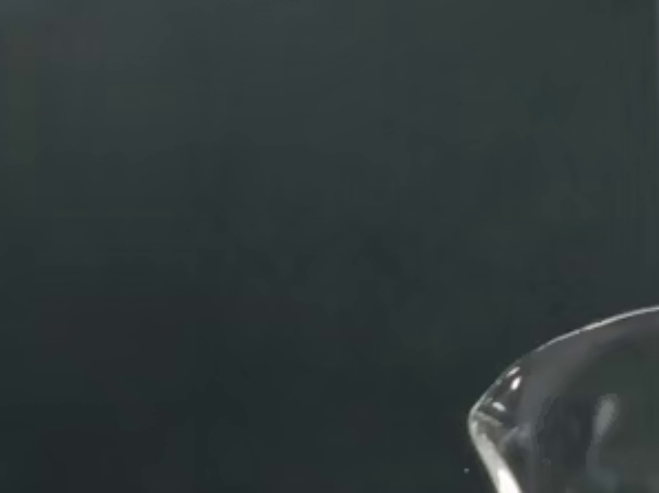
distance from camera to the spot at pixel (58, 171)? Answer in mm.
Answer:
447 mm
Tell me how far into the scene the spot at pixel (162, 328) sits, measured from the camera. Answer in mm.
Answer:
391 mm
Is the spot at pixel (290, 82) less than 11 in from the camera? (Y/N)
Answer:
N
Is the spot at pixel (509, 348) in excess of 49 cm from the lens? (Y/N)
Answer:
N
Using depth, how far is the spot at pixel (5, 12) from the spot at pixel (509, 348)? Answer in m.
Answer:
0.251 m
